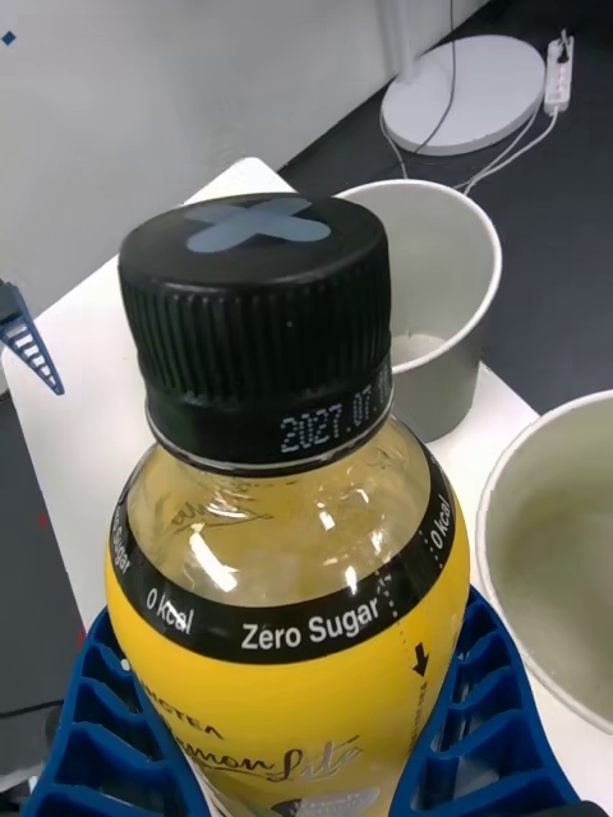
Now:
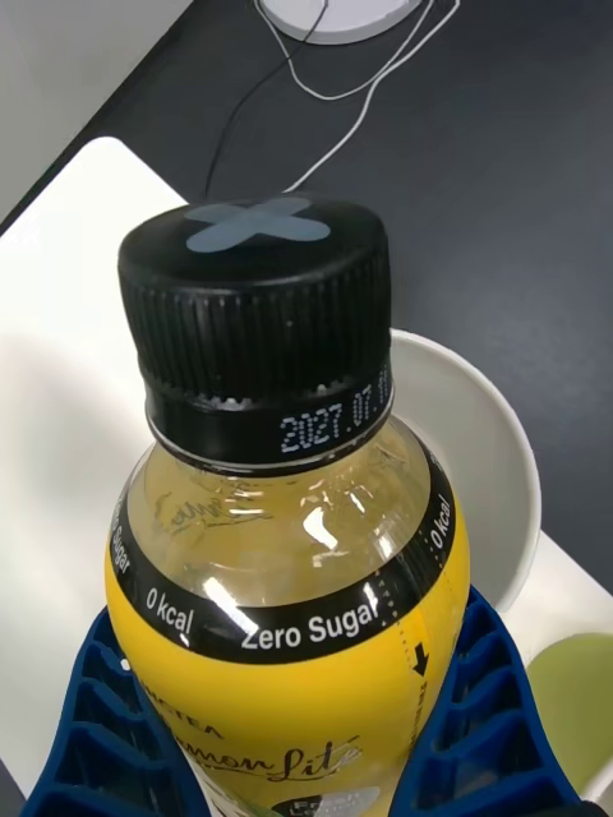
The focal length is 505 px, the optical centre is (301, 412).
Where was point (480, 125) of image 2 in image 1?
[563, 216]
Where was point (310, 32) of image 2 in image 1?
[422, 146]
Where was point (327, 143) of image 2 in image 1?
hidden
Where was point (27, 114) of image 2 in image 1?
[191, 192]
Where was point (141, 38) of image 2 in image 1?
[287, 149]
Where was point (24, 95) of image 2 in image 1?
[193, 178]
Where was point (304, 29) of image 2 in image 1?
[417, 144]
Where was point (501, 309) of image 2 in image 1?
[571, 365]
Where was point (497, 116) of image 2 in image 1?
[579, 210]
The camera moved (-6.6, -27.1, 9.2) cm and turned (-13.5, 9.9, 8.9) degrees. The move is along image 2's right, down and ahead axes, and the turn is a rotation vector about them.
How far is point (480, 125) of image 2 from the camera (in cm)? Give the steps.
In image 1: (563, 216)
Lens distortion: small
Without the rotation = (563, 216) rotated by (13.5, -9.9, -8.9) degrees = (444, 47)
Disparity in y = 47 - 125 = -78 px
Pixels from centre = 47 - 412 = -365 px
Depth = (focal length * move down - pixels from centre * move ahead) / disparity = (505 * (-27.1) - (-365) * 9.2) / (-78) = (-13685.5 - (-3358)) / (-78) = -10327.5 / (-78) = 132.4 cm
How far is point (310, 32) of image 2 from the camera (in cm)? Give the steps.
In image 1: (422, 146)
Lens distortion: too large to triangulate
Estimated depth: about 145.7 cm
